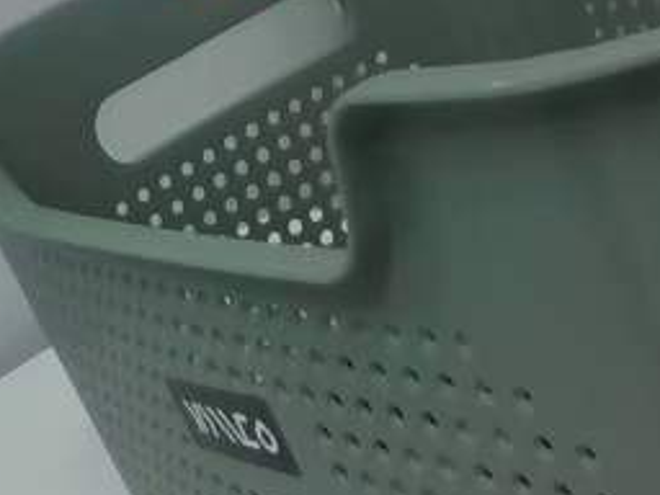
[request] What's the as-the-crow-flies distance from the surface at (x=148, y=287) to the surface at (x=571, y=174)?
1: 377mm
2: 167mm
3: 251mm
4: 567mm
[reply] 2: 167mm
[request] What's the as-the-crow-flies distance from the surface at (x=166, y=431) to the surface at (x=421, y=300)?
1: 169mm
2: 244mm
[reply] 1: 169mm
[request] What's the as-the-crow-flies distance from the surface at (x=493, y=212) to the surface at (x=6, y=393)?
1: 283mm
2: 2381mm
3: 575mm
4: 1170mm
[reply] 3: 575mm
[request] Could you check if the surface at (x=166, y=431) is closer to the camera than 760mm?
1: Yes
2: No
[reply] 1: Yes
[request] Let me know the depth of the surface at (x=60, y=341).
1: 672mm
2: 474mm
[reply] 2: 474mm
